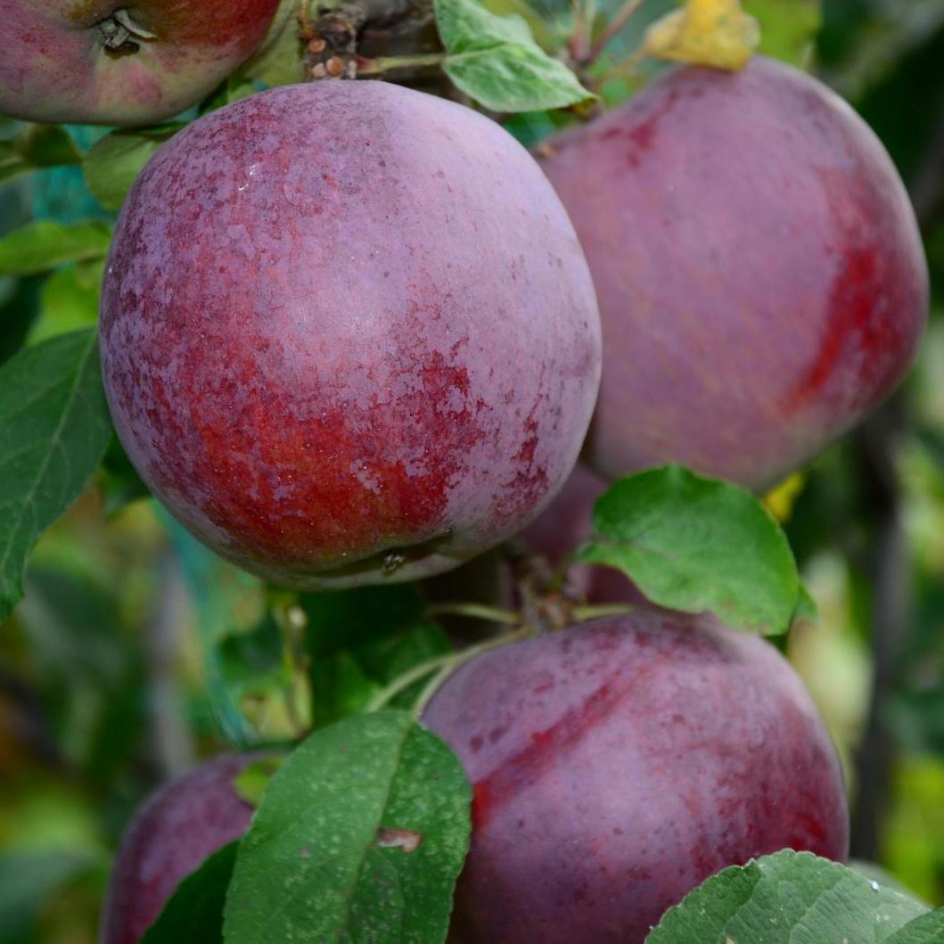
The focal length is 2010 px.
Q: What's the z-distance of the purple-red apple located at (x=350, y=332) from the camera? (Unit: cm)
A: ~28.7 centimetres
Q: Give an estimate of the distance between the purple-red apple located at (x=350, y=332) and the apple stem located at (x=440, y=671). (Unit: cm)
A: ~9.3 centimetres
Q: How much distance separates the camera from the apple stem located at (x=440, y=671)? (Unit: cm)
A: ~36.0 centimetres
Q: What depth does the camera see the green leaf located at (x=697, y=548) at? (Unit: cm)
A: ~33.9 centimetres
Q: Estimate the camera's range to the point at (x=488, y=528). (Unit: cm)
A: ~30.9 centimetres
Q: How far off is the green leaf located at (x=697, y=548) from the point at (x=724, y=162)? (Unit: cm)
A: ~7.2 centimetres
Q: How far apart, point to point, are the point at (x=184, y=209) and the point at (x=835, y=241)? (Unit: cm)
A: ~12.6 centimetres
Q: Need the farther of the point at (x=835, y=241) and the point at (x=184, y=209) from the camera.
A: The point at (x=835, y=241)
